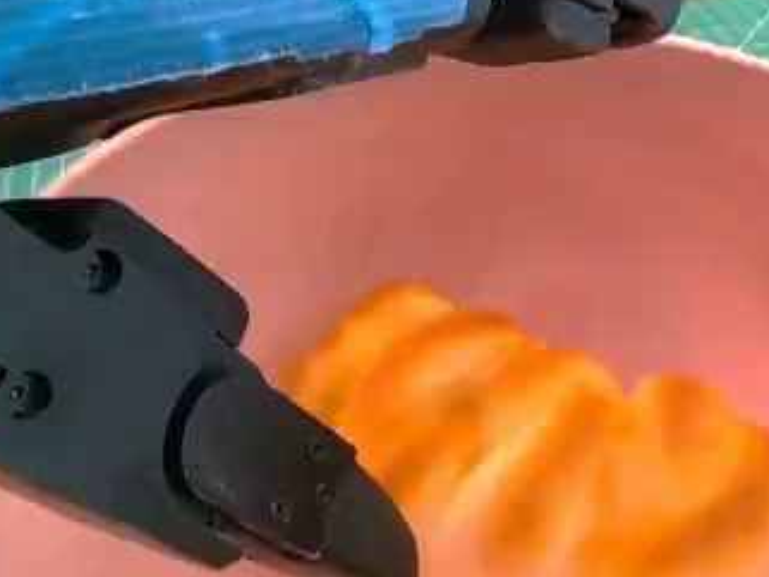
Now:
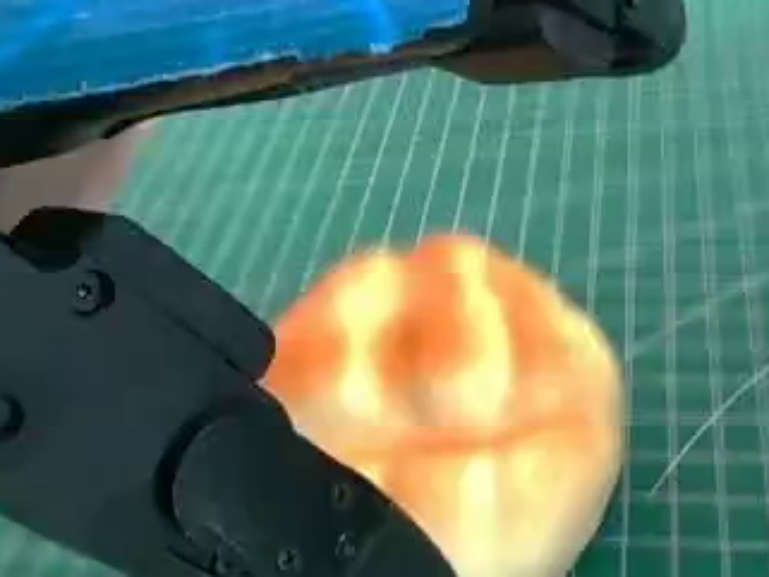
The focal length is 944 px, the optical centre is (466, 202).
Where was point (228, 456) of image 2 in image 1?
on the gripper
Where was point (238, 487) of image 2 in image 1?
on the gripper
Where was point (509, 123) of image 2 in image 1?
out of view
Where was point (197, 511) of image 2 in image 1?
on the gripper
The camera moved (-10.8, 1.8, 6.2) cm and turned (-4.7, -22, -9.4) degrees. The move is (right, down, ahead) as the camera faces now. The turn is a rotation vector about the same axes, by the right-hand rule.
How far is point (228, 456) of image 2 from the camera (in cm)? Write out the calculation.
Same point in image 1: it moves with the camera, so can't triangulate
Estimated depth ≈ 9.0 cm
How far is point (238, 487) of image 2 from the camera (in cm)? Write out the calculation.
Same point in image 1: it moves with the camera, so can't triangulate
Estimated depth ≈ 9.1 cm
